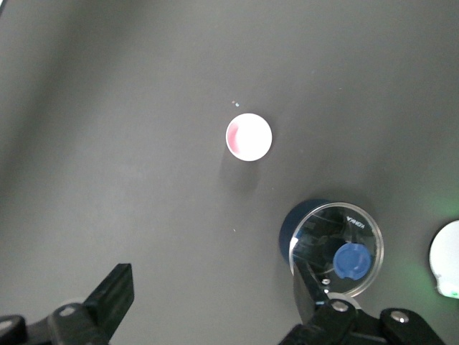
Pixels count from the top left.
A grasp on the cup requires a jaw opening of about 7.7 cm.
